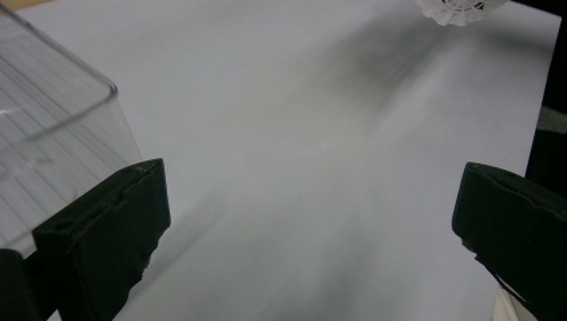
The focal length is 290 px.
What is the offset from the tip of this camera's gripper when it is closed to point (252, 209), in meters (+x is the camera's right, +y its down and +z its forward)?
(-0.030, 0.023, 0.070)

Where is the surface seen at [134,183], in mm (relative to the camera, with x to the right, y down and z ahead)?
(-38, 6, 73)

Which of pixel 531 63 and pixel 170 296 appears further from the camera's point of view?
pixel 531 63

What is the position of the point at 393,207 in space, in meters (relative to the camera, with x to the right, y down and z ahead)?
(0.074, 0.032, 0.194)

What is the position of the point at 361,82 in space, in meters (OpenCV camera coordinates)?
(0.076, -0.076, 0.282)

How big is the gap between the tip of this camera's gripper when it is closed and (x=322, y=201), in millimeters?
83

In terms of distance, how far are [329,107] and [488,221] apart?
189 mm

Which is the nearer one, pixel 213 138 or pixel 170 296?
pixel 170 296

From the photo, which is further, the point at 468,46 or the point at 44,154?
the point at 468,46

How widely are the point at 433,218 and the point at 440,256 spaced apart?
26 millimetres

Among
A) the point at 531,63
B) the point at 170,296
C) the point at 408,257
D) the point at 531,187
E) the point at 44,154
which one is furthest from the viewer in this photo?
the point at 531,63

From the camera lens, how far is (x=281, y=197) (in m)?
0.191

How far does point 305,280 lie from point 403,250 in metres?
0.064

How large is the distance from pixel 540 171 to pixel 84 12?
0.495m

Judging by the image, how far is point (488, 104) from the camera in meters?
0.278

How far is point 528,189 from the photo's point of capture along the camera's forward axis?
0.070 metres

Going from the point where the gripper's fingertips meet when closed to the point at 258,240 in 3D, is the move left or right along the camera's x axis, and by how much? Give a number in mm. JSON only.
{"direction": "left", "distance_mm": 24}

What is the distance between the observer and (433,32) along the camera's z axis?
14.45 inches

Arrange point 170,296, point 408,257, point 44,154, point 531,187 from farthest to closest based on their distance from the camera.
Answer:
point 44,154, point 408,257, point 170,296, point 531,187

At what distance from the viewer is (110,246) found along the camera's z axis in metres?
0.062

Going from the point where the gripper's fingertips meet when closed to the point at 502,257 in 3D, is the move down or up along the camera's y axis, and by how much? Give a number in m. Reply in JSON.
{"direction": "down", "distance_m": 0.017}

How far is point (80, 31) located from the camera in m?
0.299

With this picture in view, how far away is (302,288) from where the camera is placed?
0.512 feet

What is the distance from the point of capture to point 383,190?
20.2 cm

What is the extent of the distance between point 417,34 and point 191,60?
276mm

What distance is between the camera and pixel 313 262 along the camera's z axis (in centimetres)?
16.5

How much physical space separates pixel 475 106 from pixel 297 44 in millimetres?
188
